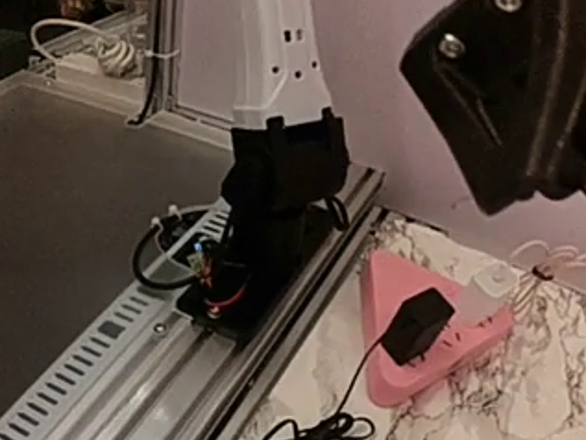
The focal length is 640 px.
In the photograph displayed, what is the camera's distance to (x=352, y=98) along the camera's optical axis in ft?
2.342

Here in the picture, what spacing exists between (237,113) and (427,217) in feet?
1.123

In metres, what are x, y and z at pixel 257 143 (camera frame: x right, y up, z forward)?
(-0.026, 0.056, 0.468)

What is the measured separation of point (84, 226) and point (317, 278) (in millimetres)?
227

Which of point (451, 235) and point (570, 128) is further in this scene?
point (451, 235)

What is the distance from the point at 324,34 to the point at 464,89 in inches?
21.92

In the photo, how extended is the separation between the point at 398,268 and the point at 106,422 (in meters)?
0.262

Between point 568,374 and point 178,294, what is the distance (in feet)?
1.138

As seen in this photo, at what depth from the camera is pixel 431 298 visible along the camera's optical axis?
443 mm

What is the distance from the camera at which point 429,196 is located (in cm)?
72.9

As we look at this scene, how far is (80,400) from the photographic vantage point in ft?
1.406

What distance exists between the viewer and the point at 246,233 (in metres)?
0.529

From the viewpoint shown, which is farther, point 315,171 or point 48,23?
point 48,23

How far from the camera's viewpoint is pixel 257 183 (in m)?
0.479

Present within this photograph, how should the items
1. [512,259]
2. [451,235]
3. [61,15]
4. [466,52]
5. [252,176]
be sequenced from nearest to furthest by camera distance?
1. [466,52]
2. [252,176]
3. [512,259]
4. [451,235]
5. [61,15]

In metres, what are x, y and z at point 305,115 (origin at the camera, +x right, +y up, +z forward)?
(0.009, 0.077, 0.469)

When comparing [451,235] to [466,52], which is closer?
[466,52]

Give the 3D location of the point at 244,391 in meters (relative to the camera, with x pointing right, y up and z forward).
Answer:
(-0.036, -0.126, 0.459)

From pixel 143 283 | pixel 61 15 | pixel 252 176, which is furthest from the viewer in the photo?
pixel 61 15

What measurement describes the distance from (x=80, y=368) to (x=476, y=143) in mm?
393

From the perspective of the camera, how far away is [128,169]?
2.234ft

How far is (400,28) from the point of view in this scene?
650 millimetres

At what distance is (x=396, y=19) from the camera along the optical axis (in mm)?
647
